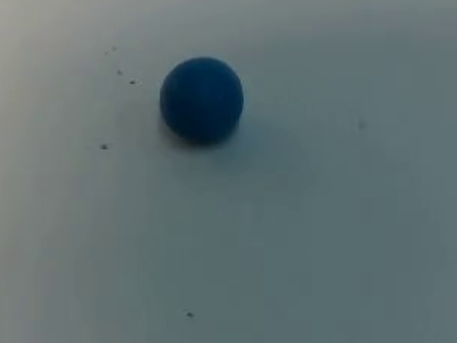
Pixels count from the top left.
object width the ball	4 centimetres.
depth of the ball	46 centimetres.
